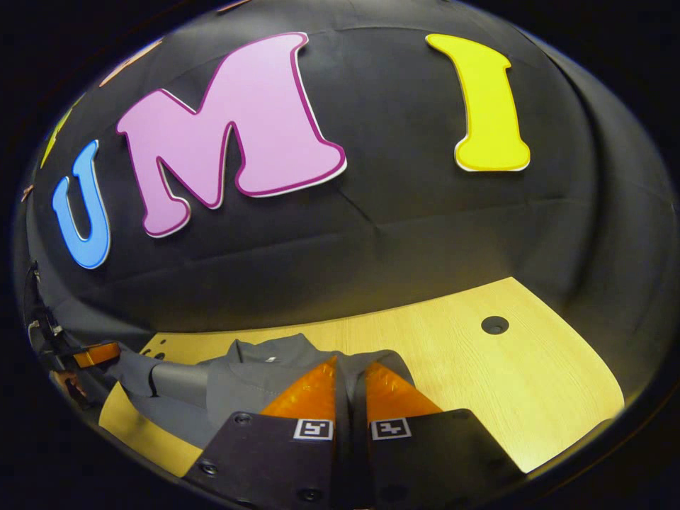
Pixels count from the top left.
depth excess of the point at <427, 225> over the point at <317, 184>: 1.9 inches
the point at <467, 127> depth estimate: 9.4 inches
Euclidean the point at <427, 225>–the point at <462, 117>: 8.0 inches
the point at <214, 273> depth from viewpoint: 14.4 inches
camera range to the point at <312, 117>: 9.2 inches
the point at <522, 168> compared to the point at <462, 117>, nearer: the point at <462, 117>
